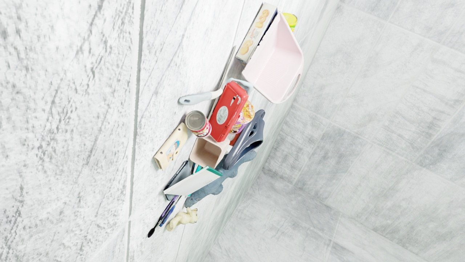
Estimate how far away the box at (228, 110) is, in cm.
100.3
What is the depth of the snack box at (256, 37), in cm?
104.5
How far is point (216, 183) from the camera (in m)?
1.249
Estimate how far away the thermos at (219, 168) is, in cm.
140.7
